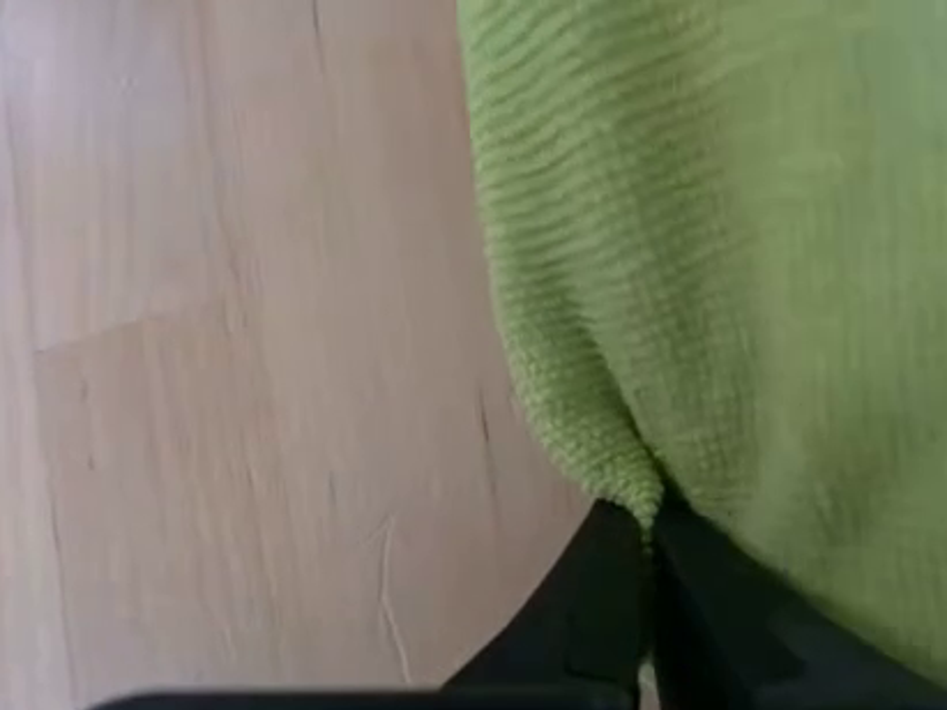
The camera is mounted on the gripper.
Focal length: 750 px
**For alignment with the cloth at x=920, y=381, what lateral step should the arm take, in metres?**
0.031 right

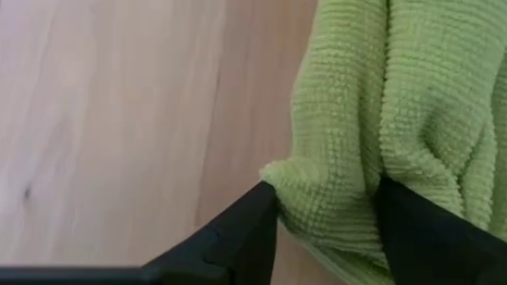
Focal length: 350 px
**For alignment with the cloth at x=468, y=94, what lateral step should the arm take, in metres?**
0.045 right

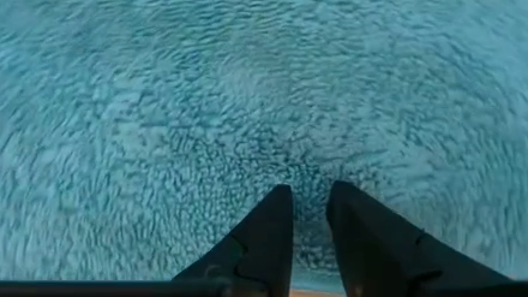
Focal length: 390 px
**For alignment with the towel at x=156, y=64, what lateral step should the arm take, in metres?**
0.043 left

